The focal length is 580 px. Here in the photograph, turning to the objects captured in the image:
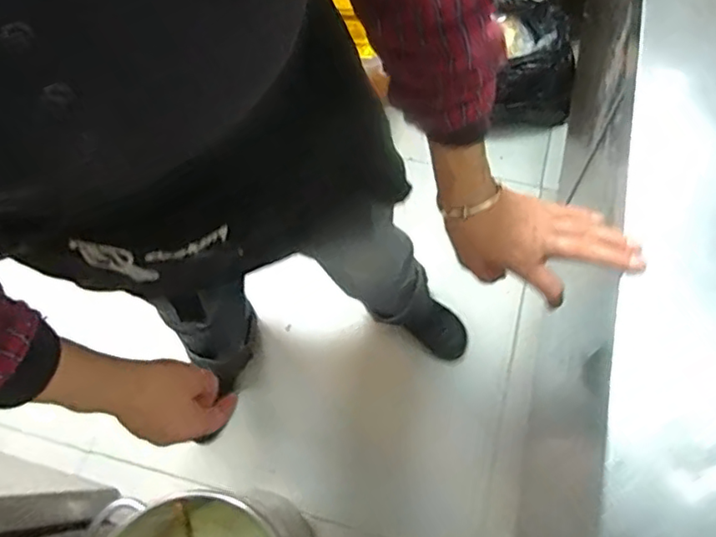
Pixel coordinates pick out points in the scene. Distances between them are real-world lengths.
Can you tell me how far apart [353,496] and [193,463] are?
1.139 feet

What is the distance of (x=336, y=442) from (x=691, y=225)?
0.98m

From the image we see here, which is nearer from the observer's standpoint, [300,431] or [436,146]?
[436,146]

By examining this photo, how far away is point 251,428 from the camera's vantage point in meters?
1.35

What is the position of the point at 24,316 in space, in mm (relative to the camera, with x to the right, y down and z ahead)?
(-225, 27, 441)

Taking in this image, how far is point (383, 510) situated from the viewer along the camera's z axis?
126.5cm

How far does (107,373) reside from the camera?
0.52 metres

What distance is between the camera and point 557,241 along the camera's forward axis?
495 mm

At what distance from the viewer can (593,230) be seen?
499 millimetres

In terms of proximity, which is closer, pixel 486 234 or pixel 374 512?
pixel 486 234

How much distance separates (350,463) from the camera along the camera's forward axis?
132.0 cm

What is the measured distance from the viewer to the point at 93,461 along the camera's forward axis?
4.381 ft

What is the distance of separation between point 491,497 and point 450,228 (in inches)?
34.65

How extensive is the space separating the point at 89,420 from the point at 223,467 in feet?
1.06

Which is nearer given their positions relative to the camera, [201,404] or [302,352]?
[201,404]

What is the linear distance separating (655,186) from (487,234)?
201 millimetres

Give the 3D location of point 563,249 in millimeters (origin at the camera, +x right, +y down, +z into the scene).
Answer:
(185, -19, 494)

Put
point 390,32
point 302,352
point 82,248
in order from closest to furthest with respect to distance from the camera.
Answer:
1. point 390,32
2. point 82,248
3. point 302,352

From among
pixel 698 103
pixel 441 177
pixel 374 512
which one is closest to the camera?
pixel 441 177

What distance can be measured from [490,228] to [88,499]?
2.877ft

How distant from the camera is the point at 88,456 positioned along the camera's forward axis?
1.35 meters

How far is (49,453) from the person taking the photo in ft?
4.25

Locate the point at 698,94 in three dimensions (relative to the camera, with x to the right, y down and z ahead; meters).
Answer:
(0.361, -0.182, 0.546)
